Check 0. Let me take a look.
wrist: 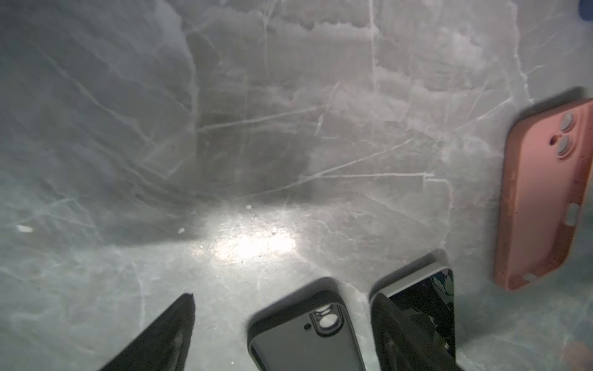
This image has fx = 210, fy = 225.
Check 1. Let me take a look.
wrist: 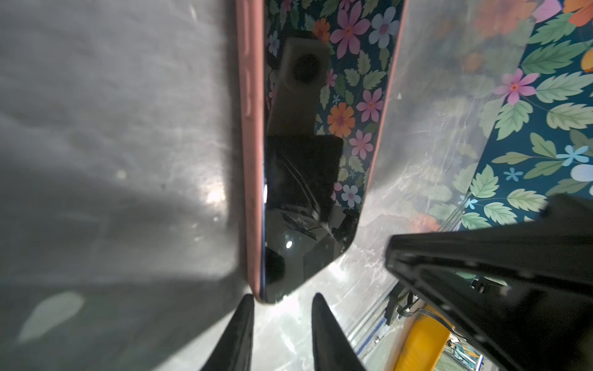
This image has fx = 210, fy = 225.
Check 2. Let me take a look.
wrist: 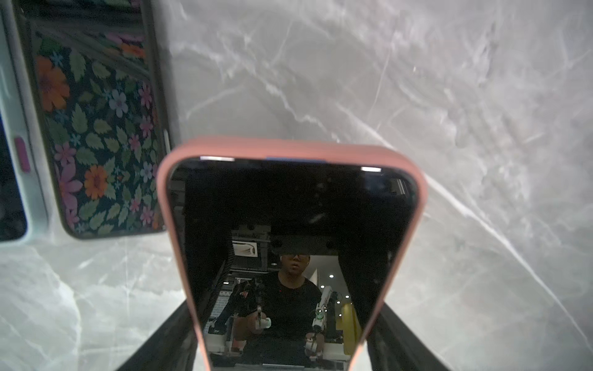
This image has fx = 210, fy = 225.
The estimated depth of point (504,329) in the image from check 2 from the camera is 0.162 m.
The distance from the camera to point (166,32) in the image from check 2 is 0.130 m.
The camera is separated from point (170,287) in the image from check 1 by 0.072 m.
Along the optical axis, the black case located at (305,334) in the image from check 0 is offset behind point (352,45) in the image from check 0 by 0.046 m.
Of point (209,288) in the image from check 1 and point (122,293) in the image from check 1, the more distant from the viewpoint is point (209,288) in the image from check 1.
